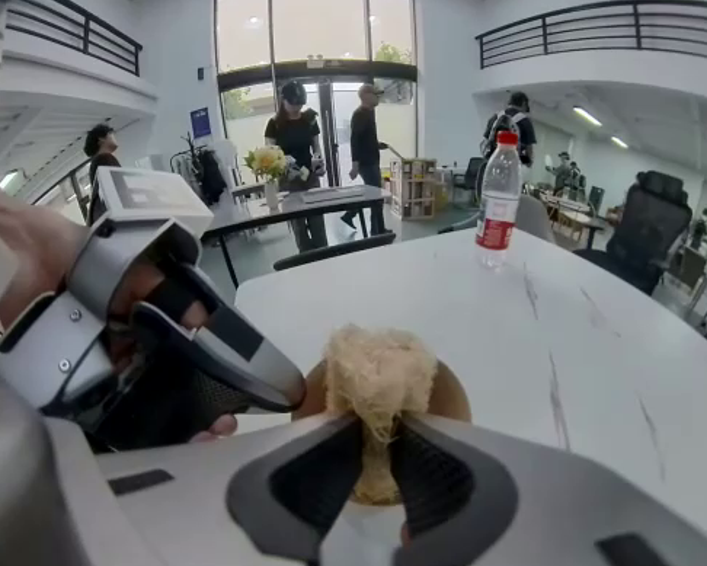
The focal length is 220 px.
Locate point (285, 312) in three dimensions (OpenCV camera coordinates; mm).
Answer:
(-97, 41, 309)

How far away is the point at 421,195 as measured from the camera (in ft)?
9.541

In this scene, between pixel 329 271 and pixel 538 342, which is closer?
pixel 538 342

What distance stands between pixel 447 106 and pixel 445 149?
793 millimetres

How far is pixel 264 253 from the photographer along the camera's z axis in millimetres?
2816

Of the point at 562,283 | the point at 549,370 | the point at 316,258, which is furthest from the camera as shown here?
the point at 316,258

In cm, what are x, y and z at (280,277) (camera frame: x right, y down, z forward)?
(-13.5, -1.1, 39.9)

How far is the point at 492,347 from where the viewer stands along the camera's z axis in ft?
0.679

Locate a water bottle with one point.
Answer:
[498, 198]

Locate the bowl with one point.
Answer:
(454, 392)

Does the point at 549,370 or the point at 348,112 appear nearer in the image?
the point at 549,370

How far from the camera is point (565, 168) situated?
3107 millimetres

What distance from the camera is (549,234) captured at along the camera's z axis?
2.224 ft

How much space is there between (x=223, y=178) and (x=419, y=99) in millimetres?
3538

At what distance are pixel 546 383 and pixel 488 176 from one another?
30.5 centimetres

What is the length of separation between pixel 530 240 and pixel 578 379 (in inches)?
15.87

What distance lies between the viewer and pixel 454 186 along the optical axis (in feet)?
11.587

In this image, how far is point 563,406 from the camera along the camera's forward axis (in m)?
0.129

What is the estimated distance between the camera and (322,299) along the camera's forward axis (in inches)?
12.87
